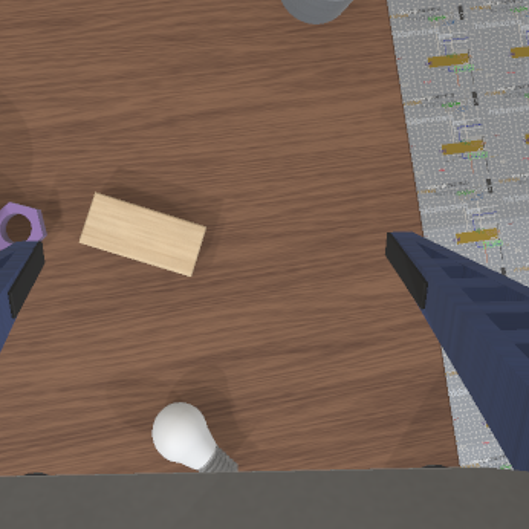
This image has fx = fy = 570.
How would you describe where the bulb is, relative to the fingers, on all three gripper axes? Report lengths in centimeters.
=> 0.8 cm left, then 16.7 cm down, then 11.6 cm forward
Forward gap along the gripper's axis between gripper tips and the nut? Report lengths in centimeters.
=> 16.9 cm
To reach pixel <196, 436>, how far do I go left or right, up or down, forward or back? Report lengths in centimeters.
=> 0.4 cm left, then 16.7 cm down, then 11.8 cm forward
What lateral offset do the fingertips have to make up to be aligned with the block? Report lengths in centimeters.
=> 3.3 cm left
Does the direction the gripper faces take it within 2 cm of pixel <155, 150>? Yes or no?
=> No
does the gripper need to shift left to line up with the nut
Yes or no?
=> Yes
